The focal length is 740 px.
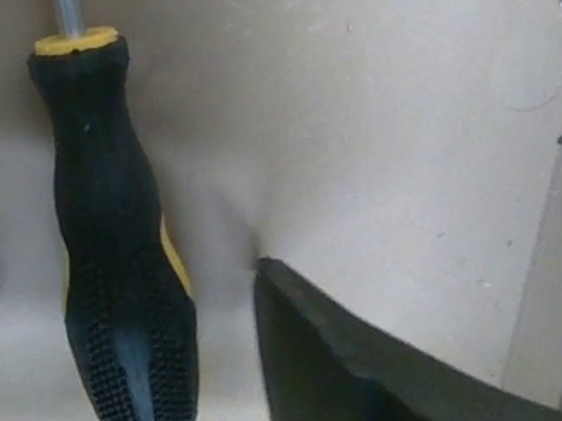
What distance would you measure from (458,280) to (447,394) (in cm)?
8.8

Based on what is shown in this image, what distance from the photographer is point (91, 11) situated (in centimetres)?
12.8

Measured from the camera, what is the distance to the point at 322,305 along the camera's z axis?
118mm

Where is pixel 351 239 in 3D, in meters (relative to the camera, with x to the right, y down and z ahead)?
(0.014, 0.006, 0.161)

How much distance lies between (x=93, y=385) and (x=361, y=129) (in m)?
0.072

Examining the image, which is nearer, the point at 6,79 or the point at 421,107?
the point at 6,79

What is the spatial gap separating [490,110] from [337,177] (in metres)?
0.032

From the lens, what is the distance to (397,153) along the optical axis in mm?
155

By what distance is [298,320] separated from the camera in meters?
0.113

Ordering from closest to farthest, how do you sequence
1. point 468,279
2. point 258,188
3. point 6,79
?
1. point 6,79
2. point 258,188
3. point 468,279

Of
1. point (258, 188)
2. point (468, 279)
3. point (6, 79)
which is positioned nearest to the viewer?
point (6, 79)

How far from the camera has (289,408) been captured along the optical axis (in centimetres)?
12.0

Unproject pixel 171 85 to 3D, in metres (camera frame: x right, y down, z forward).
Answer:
(-0.021, -0.024, 0.138)

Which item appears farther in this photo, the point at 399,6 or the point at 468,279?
the point at 468,279

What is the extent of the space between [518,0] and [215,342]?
0.091 m

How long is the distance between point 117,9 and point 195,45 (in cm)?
1.6

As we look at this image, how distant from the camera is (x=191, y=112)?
14.1 centimetres

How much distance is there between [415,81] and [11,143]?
0.257 feet

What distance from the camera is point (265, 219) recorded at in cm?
15.5

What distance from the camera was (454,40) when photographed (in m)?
0.148

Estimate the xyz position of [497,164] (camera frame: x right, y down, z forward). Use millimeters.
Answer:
(43, -10, 161)

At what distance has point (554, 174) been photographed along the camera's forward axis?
0.538 feet

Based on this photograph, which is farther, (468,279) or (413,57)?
(468,279)
